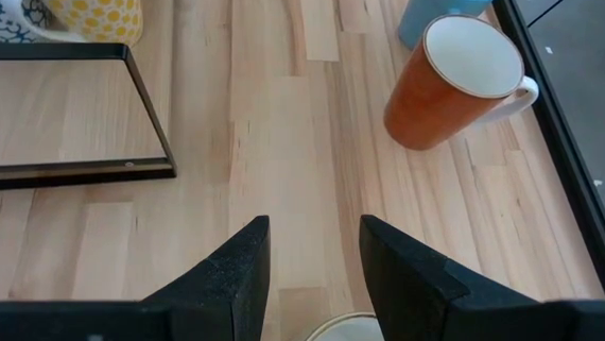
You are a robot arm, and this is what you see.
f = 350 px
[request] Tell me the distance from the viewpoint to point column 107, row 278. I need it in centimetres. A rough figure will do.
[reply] 30
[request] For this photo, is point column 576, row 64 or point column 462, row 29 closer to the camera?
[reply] point column 462, row 29
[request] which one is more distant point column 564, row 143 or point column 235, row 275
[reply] point column 564, row 143
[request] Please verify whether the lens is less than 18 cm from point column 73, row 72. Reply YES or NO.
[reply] NO
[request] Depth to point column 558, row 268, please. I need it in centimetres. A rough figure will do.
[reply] 37
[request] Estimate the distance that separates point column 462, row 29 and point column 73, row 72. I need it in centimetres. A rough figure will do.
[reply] 37
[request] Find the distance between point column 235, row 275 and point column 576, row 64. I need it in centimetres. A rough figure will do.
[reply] 228
